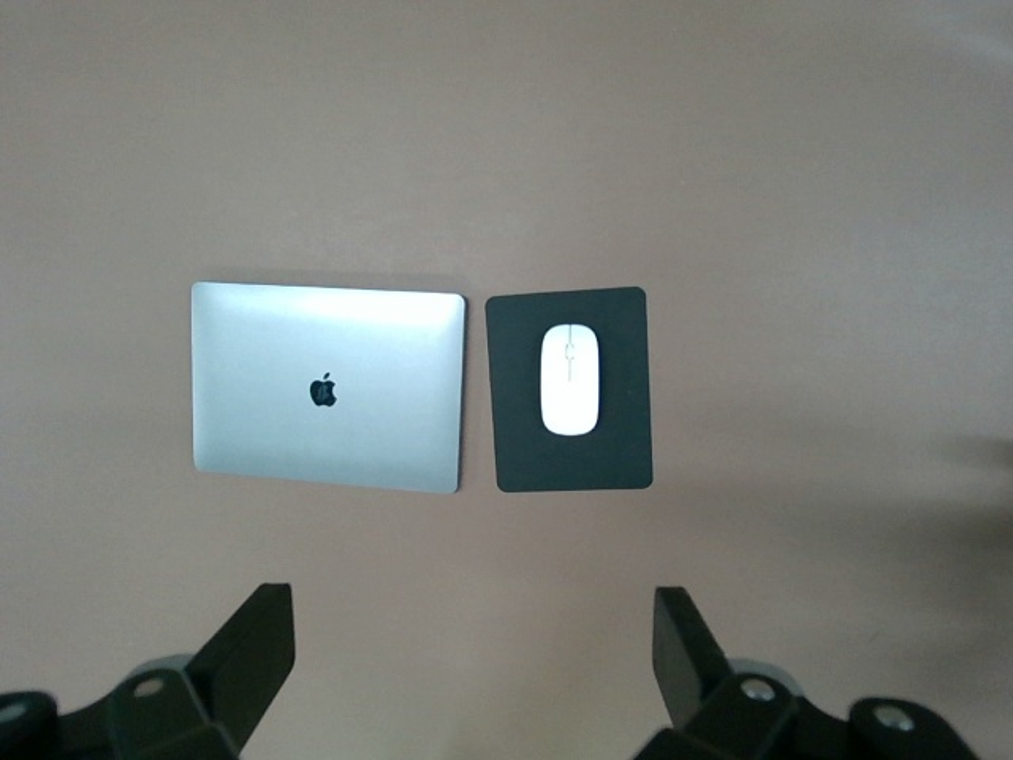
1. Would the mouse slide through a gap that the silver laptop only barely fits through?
yes
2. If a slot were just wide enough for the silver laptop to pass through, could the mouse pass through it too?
yes
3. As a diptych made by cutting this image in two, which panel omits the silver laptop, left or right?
right
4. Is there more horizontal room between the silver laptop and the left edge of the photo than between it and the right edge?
no
